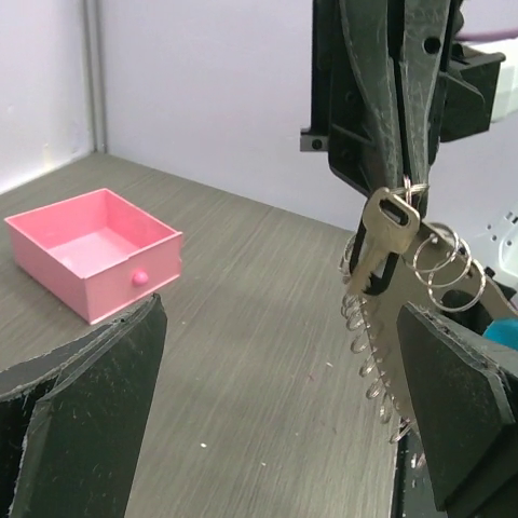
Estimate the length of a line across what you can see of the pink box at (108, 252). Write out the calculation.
Physical span ≈ 19.7 cm
Edges: (31, 276), (180, 230)
Span in pixels = √((180 - 31)² + (276 - 230)²) = 156 px
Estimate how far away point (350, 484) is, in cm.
40.9
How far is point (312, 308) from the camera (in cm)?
61.4
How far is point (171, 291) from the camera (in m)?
0.58
